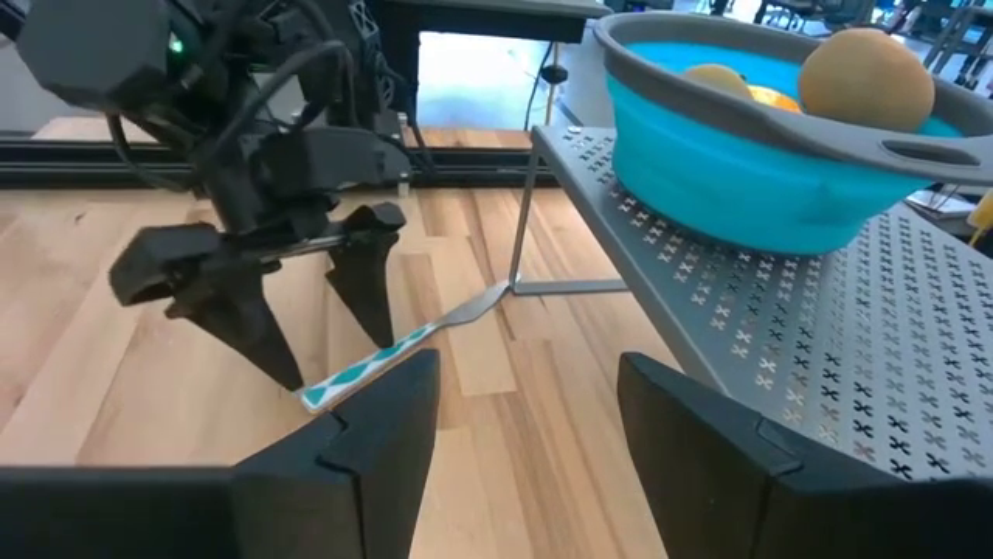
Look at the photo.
in the picture, is the teal-and-white handle at (318,396) down or up relative to the bowl at (770,177)?
A. down
B. up
A.

Need to move the gripper away from the bowl at (770,177) — which way sideways should it go?
A. left
B. right
A.

The bowl at (770,177) stays put; if you carried the teal-and-white handle at (318,396) there, would you move it right or left across the image?
A. left
B. right
B.

Would the fingertips stop short of being level with the teal-and-white handle at (318,396) if the gripper moved 10 cm the way it points?
A. No
B. Yes
B.

